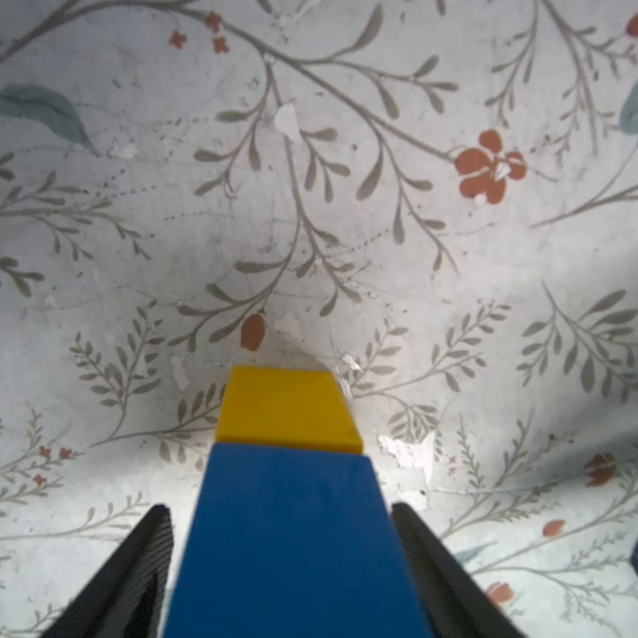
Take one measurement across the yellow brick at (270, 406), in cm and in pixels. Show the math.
Real size ≈ 3.1 cm
Endpoints: (223, 402), (349, 413)
Apparent size = √((349 − 223)² + (413 − 402)²) = 126 px
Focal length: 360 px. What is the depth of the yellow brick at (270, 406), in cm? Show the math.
Depth = focal length × real size ÷ apparent size = 360 × 3.1 ÷ 126 = 8.9 cm
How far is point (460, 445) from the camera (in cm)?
12.0
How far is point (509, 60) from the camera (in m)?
0.095
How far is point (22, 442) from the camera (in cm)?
11.4
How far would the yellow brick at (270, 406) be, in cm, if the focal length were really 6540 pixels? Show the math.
Depth = focal length × real size ÷ apparent size = 6540 × 3.1 ÷ 126 = 160.9 cm
